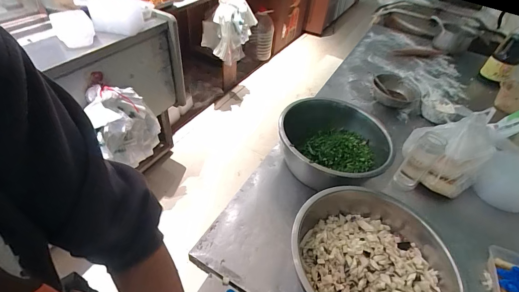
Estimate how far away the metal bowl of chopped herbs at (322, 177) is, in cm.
79.9
